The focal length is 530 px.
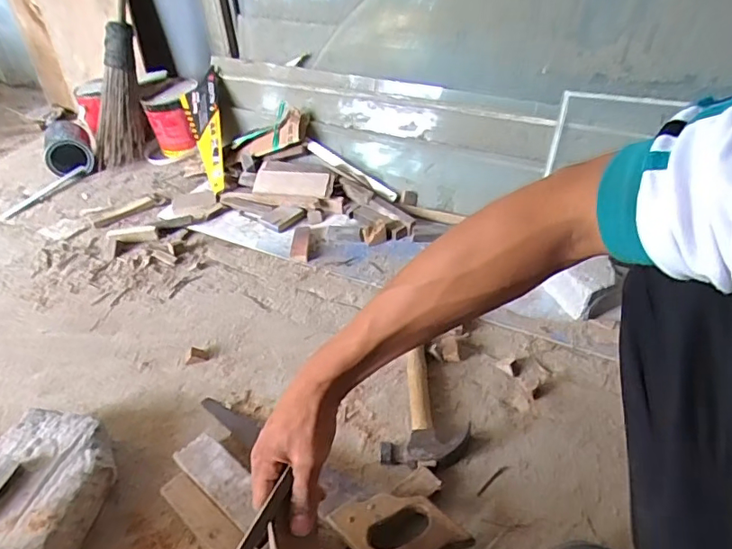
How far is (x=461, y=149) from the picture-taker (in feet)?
3.657

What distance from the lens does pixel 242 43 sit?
1.329 m

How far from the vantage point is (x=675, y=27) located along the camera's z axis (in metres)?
0.973

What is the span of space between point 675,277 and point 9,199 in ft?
4.845

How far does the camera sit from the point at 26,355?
0.905 metres

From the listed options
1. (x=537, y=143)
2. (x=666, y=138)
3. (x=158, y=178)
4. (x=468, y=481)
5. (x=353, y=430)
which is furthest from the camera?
(x=158, y=178)

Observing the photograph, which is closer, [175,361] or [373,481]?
[373,481]

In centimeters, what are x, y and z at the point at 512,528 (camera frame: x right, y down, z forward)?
(17.6, 30.5, 63.2)

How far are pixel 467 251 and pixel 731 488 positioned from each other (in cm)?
21.2

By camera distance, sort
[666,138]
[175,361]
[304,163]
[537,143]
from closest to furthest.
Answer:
[666,138]
[175,361]
[537,143]
[304,163]

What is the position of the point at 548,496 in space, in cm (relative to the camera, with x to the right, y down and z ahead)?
(23.0, 28.0, 66.4)

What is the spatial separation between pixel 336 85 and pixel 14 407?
34.51 inches

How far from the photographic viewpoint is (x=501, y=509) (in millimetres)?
651

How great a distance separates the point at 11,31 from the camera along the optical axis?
1.861 m

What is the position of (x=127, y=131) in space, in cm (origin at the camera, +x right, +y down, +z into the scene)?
(-59.9, -35.8, 132.3)

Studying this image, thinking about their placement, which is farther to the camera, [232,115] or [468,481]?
[232,115]

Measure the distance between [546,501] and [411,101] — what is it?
792mm

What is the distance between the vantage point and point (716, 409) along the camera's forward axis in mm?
307

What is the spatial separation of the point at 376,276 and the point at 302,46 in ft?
2.090

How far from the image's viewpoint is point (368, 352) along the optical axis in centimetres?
42.3

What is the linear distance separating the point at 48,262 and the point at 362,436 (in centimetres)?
78.9

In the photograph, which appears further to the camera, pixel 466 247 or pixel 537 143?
pixel 537 143

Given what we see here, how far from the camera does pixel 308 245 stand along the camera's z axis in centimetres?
105.4
